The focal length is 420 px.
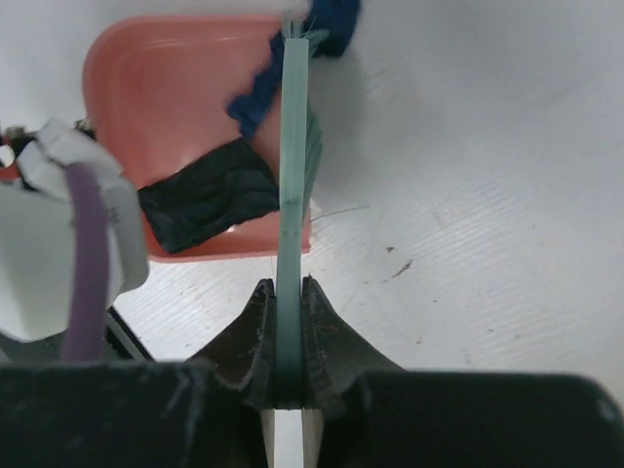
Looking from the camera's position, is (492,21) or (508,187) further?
(508,187)

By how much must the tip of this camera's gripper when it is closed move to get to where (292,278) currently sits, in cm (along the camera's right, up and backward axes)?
(0.2, 0.7, 3.3)

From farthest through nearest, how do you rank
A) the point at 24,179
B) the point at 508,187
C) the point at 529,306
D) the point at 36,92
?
1. the point at 36,92
2. the point at 529,306
3. the point at 508,187
4. the point at 24,179

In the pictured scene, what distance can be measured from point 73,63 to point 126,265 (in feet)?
0.75

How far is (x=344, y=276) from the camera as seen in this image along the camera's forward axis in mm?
294

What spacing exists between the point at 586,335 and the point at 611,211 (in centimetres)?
8.1

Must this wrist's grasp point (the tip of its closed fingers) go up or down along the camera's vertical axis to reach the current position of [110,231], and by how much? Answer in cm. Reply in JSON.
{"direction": "up", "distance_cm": 2.0}

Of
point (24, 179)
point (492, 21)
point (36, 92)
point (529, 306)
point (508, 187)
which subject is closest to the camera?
point (24, 179)

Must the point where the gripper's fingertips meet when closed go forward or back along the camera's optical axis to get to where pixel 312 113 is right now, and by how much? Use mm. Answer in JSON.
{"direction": "forward", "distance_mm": 111}

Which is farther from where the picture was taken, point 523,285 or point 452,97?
point 523,285

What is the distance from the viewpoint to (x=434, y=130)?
0.25 m

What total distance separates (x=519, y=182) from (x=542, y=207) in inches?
0.79

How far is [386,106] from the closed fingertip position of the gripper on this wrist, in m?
0.15

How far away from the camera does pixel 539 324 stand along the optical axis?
0.27 m

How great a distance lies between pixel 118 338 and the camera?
0.38 meters

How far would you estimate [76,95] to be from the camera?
0.30 meters

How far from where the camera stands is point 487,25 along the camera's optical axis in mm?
224

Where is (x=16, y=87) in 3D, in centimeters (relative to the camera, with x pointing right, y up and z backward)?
(-22.4, 11.1, -30.6)

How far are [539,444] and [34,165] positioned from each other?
0.14 m

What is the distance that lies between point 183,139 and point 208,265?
0.318ft

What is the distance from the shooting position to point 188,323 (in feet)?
1.12

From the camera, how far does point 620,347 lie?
0.869 feet

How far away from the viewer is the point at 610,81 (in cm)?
22.0

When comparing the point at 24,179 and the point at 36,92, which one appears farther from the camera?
the point at 36,92

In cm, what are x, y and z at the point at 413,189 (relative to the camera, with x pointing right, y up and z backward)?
(6.2, 2.7, -26.3)

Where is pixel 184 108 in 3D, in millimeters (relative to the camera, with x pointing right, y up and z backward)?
(-82, 81, -268)

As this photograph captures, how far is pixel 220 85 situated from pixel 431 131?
5.20 inches
